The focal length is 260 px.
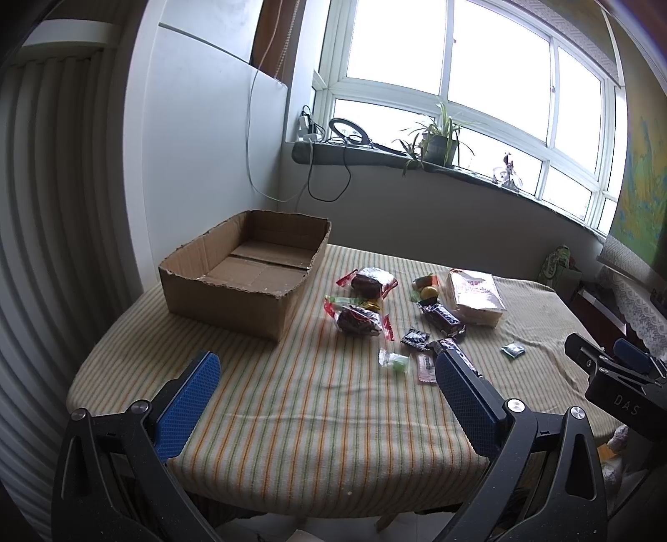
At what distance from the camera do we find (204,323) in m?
0.270

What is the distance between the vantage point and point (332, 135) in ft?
4.624

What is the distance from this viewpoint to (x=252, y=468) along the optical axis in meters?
0.142

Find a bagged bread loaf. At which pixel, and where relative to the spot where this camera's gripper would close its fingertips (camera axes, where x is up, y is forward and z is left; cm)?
[475, 294], offset (0.8, 21.5, -22.5)

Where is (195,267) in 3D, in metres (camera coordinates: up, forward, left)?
(0.013, 0.328, 0.187)

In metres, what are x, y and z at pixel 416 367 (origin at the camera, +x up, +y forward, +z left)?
(-0.097, 0.252, -0.095)

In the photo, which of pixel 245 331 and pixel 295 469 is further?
pixel 245 331

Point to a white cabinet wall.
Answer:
(200, 146)

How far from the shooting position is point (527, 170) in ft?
4.207

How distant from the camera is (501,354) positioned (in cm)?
27.8

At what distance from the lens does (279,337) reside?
0.255 metres

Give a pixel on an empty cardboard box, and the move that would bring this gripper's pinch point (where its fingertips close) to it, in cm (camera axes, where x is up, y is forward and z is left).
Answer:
(246, 273), offset (4.0, 24.3, 12.3)

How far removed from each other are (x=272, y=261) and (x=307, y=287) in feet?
0.355

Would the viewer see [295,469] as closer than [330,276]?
Yes

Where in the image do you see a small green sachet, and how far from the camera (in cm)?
(513, 350), 27.6 cm

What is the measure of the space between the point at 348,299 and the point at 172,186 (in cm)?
32.0

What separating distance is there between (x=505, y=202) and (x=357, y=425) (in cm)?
92.1

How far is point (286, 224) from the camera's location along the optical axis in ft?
1.520

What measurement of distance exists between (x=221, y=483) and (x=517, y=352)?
373mm

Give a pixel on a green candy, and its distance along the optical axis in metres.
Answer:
(394, 361), 0.245 metres

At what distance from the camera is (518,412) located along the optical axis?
5.3cm

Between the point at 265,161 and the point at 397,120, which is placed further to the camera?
the point at 397,120
